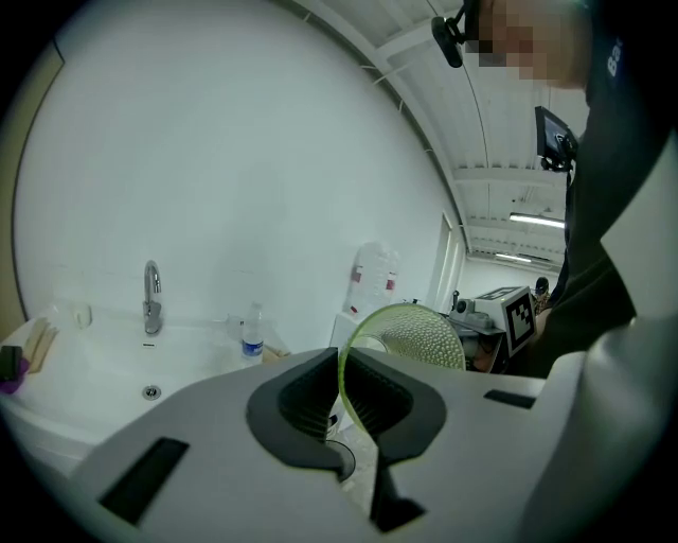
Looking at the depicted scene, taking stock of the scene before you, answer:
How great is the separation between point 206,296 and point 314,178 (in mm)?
728

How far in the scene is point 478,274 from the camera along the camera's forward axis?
3798 millimetres

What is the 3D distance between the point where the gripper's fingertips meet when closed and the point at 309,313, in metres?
0.801

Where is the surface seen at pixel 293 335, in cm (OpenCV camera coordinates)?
(-24.9, 35.4, 82.1)

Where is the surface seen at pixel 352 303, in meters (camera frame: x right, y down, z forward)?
(0.081, 0.208, 0.996)

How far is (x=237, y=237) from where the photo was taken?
571 mm

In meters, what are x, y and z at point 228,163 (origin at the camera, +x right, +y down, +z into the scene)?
(-0.434, -0.419, 0.480)

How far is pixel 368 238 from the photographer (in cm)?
108.2

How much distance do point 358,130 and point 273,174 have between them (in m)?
0.692

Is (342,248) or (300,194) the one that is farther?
(342,248)

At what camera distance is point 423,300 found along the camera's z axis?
82.95 inches

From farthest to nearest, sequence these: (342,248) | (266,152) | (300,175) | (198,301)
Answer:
(342,248) > (300,175) > (266,152) > (198,301)

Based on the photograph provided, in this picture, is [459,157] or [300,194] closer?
[300,194]

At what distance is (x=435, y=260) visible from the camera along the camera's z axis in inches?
88.34

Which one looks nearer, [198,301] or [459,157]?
[198,301]

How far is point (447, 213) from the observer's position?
2409mm

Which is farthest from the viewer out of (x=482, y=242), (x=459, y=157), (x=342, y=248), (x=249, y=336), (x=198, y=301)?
(x=482, y=242)

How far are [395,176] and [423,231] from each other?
32.06 inches

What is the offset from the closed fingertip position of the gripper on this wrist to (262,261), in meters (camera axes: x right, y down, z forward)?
(-0.344, -0.095, 0.545)

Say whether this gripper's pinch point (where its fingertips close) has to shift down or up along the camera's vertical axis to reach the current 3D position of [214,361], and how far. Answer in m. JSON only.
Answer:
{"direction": "down", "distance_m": 0.243}

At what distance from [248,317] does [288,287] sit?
0.362 m

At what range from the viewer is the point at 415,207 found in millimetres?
1511

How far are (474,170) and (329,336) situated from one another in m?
2.766

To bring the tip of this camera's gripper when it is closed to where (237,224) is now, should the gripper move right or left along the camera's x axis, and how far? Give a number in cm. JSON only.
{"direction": "left", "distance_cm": 41.3}

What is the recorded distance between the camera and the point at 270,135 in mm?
550

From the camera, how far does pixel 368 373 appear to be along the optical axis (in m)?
0.079

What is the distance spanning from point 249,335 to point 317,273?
20.06 inches
